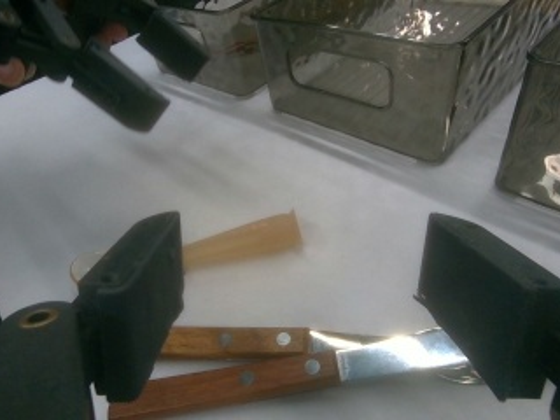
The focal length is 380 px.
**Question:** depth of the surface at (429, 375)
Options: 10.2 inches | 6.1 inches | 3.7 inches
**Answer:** 6.1 inches

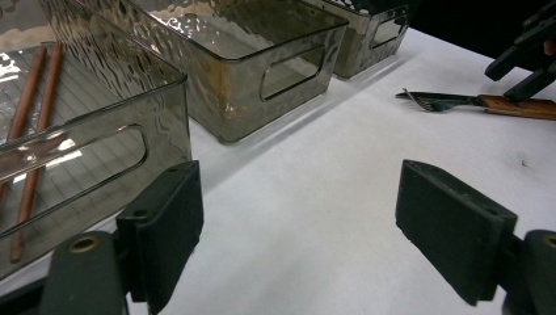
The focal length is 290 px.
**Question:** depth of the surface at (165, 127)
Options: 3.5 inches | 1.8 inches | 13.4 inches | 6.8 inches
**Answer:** 6.8 inches

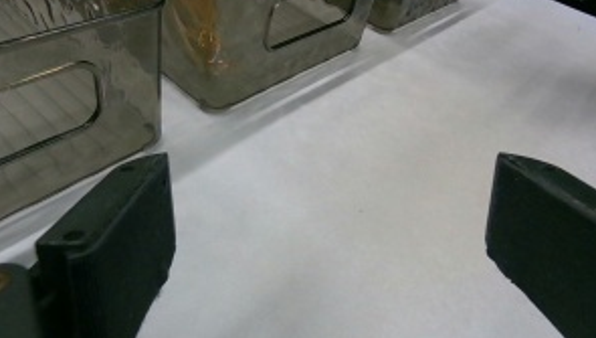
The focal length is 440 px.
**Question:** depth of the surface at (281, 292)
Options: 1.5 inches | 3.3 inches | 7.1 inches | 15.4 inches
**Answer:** 7.1 inches

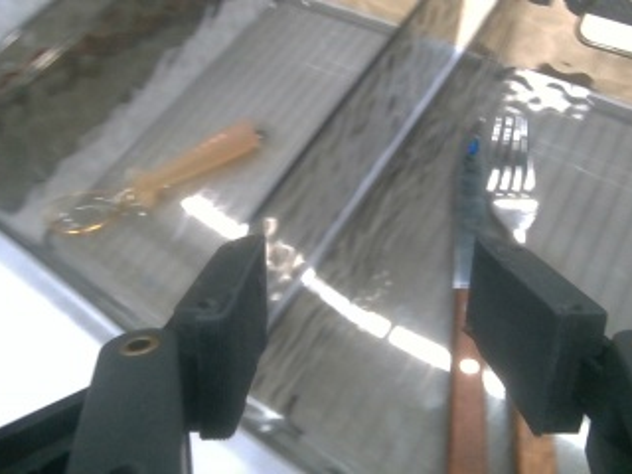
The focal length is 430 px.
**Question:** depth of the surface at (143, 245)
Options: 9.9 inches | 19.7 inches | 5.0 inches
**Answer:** 9.9 inches

